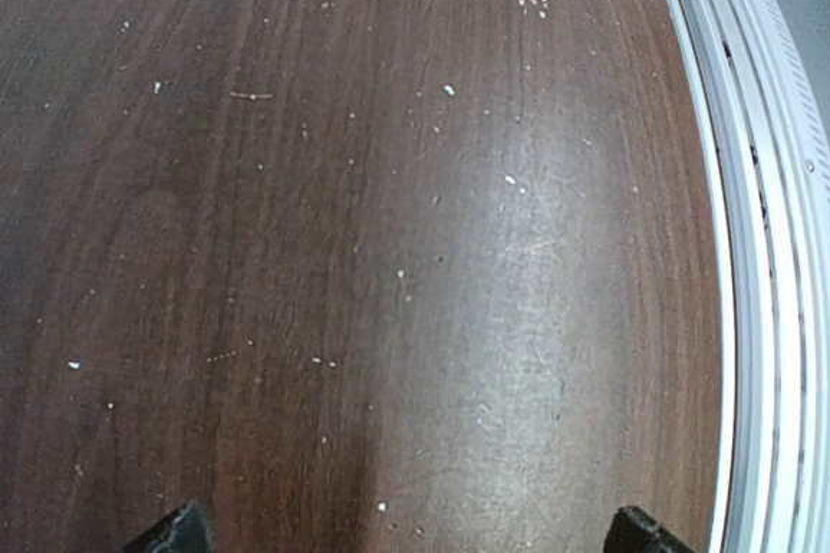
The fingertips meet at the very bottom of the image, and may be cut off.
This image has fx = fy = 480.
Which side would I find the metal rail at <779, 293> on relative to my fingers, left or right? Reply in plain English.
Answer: The metal rail at <779, 293> is positioned to the gripper's right.
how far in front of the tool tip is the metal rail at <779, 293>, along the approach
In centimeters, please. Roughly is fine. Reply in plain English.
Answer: The approach-axis offset between the TCP and the metal rail at <779, 293> is 14 cm.
